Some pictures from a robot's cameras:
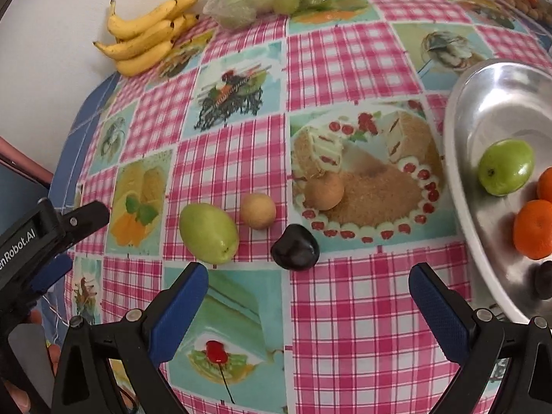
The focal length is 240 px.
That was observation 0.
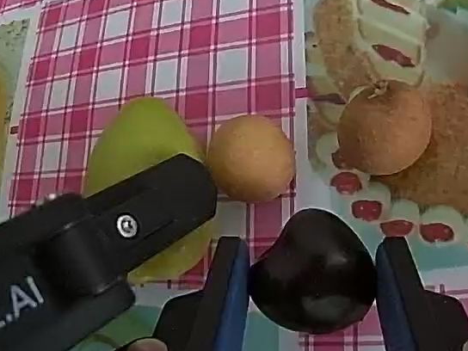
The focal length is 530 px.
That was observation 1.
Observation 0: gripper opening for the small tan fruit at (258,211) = 2.6 cm
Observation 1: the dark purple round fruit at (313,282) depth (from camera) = 11.0 cm
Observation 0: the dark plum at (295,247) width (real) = 2.7 cm
